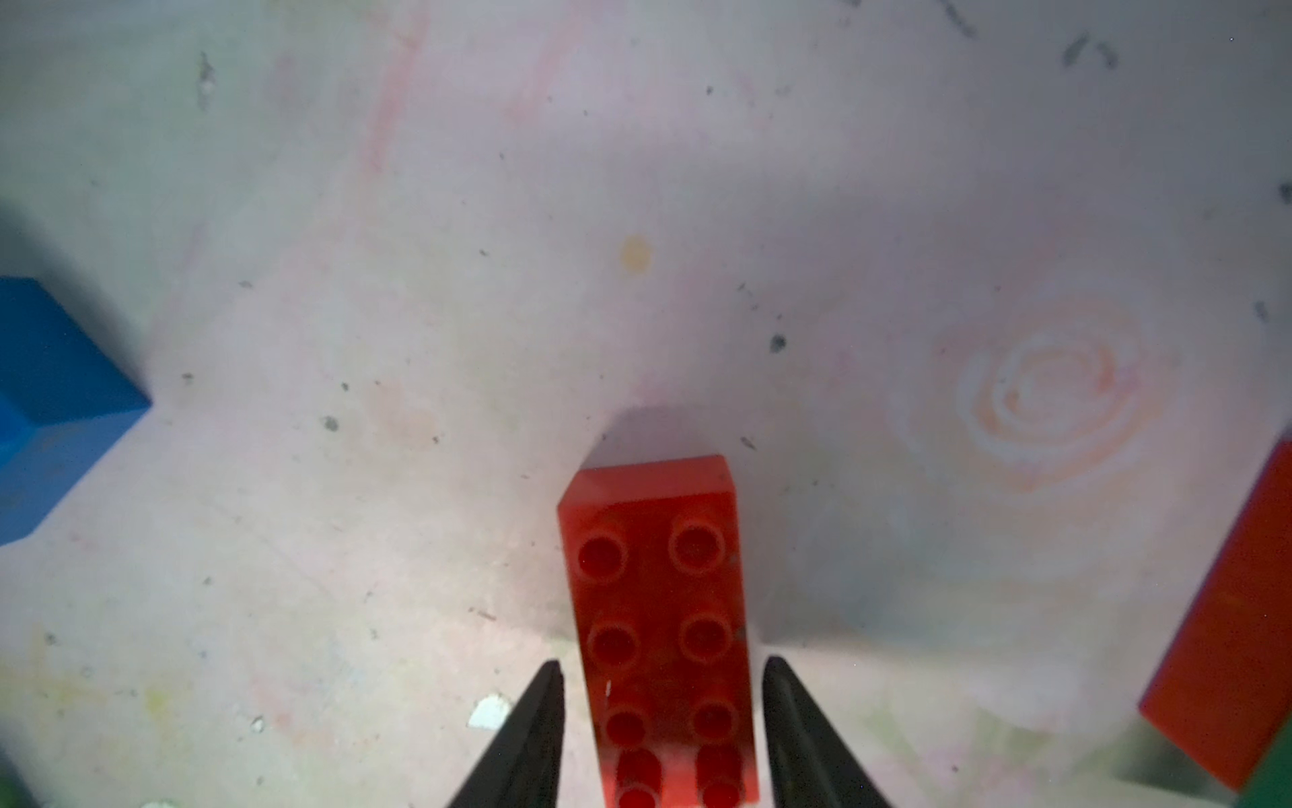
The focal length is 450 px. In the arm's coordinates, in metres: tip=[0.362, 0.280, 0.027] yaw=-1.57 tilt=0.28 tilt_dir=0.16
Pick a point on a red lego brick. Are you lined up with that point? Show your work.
Red lego brick: pixel (648, 520)
Where the gripper would land: (655, 678)
Gap right in the image ~ -0.001 m
Gap up in the image ~ 0.037 m
Image right, in the arm's axes = (cos(yaw), sin(yaw)) = (cos(-1.57), sin(-1.57)) = (0.001, -1.000)
Image up, in the arm's axes = (-sin(yaw), cos(yaw)) = (1.000, 0.001)
Move = gap right * image right + gap up * image up = -0.001 * (0.001, -1.000) + 0.037 * (1.000, 0.001) = (0.037, 0.001) m
New position = tip + move = (0.362, 0.280) + (0.037, 0.001) = (0.399, 0.281) m
Length of the move = sqrt(0.037**2 + 0.001**2) = 0.037 m
Lined up (within 0.02 m)? 0.037 >= 0.02, so no
